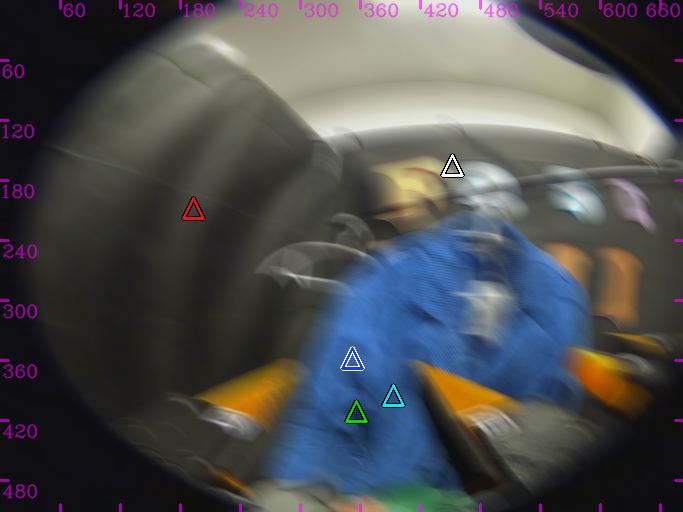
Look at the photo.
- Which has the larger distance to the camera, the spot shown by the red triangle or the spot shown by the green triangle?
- The spot shown by the red triangle.
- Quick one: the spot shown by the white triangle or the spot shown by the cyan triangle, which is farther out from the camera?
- The spot shown by the white triangle.
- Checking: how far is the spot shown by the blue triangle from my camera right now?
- 263mm.
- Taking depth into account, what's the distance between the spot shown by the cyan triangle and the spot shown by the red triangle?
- 688mm.
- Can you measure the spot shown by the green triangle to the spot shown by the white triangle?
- 1024mm.
